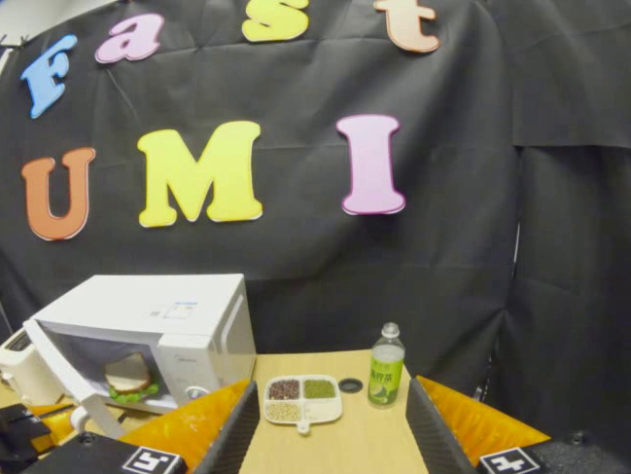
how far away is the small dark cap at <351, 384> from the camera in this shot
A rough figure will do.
61 centimeters

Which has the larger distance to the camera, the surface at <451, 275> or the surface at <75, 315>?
The surface at <451, 275>

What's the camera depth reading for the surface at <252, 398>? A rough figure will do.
13 centimeters

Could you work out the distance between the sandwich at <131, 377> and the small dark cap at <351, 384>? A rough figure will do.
48 centimeters

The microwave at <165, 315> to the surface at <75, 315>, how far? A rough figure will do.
21 centimeters

